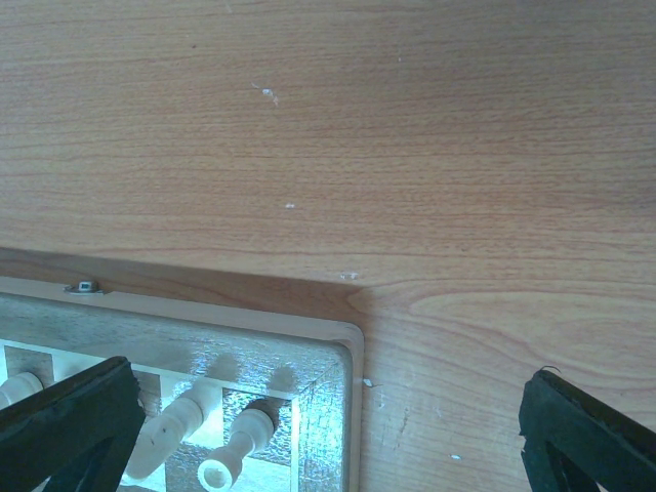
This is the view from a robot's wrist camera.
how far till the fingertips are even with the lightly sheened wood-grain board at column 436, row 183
7.7 cm.

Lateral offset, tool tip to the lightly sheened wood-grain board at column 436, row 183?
Right by 3.8 cm.

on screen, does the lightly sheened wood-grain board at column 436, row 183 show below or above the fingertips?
Above.

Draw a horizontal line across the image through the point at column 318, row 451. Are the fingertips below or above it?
Above.

